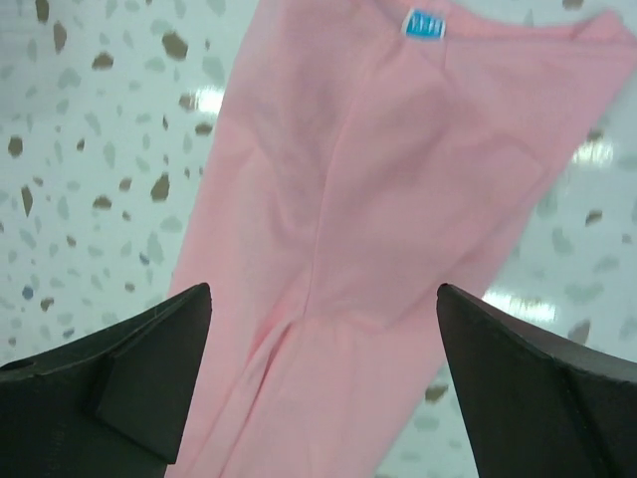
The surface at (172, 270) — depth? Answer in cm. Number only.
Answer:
31.7
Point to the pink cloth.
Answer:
(388, 199)
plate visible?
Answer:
No
